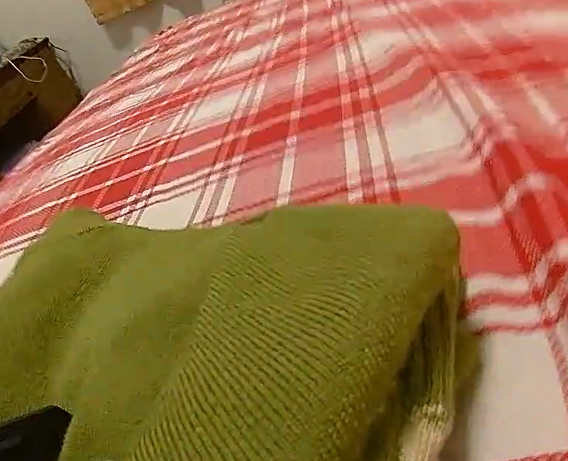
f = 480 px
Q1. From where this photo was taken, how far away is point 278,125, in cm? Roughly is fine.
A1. About 34 cm from the camera.

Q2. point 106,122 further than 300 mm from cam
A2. Yes.

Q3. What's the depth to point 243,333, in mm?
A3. Roughly 100 mm.

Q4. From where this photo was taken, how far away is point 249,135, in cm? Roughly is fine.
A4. Maybe 34 cm.

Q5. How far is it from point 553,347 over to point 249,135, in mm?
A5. approx 260 mm

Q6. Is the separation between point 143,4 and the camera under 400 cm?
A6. Yes.

